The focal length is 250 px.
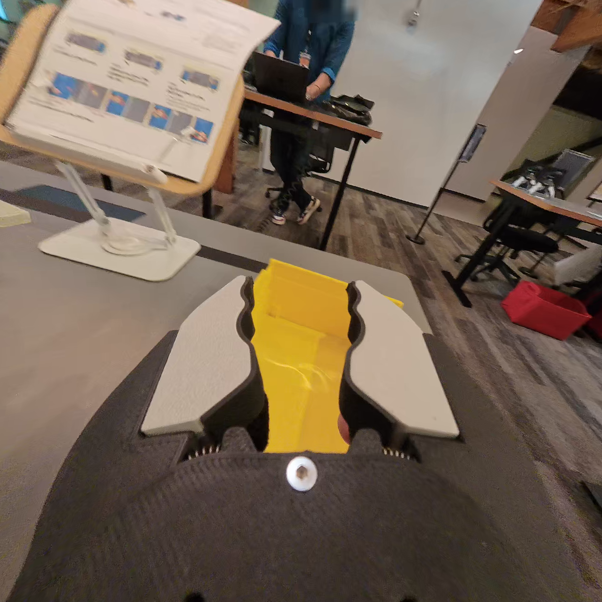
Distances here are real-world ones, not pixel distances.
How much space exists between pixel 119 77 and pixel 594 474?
212.3 centimetres

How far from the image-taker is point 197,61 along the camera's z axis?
1.295 feet

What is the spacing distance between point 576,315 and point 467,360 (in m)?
1.10

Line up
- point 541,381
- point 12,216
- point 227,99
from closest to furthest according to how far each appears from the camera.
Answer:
point 12,216 → point 227,99 → point 541,381

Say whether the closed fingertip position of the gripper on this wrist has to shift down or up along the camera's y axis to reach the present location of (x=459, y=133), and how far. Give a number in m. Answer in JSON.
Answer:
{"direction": "up", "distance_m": 2.500}

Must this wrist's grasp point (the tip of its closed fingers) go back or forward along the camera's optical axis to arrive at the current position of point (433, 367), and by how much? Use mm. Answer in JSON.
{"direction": "back", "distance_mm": 66}

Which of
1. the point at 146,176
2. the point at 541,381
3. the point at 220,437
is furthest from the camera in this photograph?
the point at 541,381

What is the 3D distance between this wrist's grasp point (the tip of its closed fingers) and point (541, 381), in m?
2.16

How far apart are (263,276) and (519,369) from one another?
6.527 ft

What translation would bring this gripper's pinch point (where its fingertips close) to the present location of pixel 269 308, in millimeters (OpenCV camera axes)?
(-55, 24, 290)

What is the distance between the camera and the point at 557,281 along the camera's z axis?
2.61m

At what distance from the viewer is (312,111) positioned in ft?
4.48

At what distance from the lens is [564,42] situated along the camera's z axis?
4645mm

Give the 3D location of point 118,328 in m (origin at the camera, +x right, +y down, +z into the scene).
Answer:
(-0.254, 0.039, 0.352)

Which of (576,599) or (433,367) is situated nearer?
(576,599)

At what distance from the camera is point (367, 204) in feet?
12.68

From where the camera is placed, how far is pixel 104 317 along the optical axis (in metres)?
0.36

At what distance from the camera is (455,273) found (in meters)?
2.61

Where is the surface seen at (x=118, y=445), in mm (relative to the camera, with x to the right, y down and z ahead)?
(-41, 33, 57)

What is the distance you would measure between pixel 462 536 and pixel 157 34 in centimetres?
63.4

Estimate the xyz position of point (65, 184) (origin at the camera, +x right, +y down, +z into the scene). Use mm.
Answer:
(-591, -293, 634)

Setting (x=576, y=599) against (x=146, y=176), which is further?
(x=146, y=176)

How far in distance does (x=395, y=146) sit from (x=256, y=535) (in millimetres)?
4848

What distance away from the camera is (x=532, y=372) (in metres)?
1.63

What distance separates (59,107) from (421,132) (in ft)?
15.28

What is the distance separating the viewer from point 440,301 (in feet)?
6.80

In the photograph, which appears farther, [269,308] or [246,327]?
[269,308]
